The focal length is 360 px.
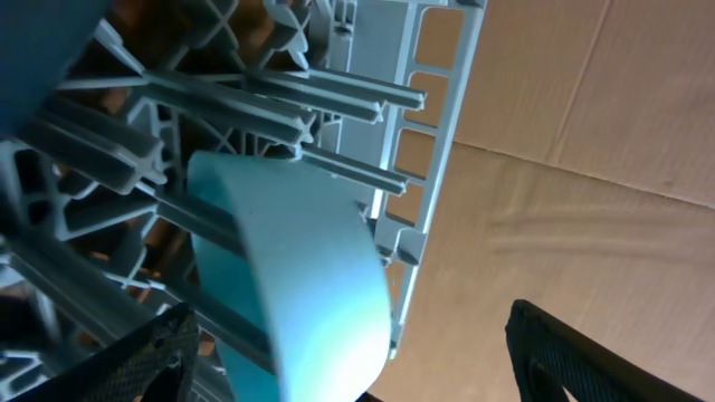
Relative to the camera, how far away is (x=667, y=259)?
0.330 metres

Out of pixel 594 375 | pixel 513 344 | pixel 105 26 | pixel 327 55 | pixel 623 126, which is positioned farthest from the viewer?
pixel 623 126

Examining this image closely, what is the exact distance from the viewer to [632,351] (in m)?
0.364

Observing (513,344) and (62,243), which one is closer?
(513,344)

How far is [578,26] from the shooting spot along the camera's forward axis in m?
0.324

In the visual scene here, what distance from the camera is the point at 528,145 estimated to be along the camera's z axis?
0.369m

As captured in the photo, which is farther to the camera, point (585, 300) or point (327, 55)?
point (585, 300)

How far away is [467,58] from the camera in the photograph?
233mm

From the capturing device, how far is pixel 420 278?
0.476m

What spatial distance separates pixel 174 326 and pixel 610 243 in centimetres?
39.9

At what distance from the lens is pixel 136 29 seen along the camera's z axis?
0.457 ft

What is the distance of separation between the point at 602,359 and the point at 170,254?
7.80 inches

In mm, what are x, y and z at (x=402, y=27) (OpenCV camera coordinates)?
(33, -115, 242)

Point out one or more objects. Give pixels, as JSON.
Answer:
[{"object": "pale bowl", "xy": [302, 257]}]

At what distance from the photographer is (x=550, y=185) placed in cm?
36.8

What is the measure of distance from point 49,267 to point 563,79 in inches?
15.54

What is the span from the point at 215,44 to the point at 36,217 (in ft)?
0.328

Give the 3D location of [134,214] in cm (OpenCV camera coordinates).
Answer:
(-9.5, 0.7, 15.6)
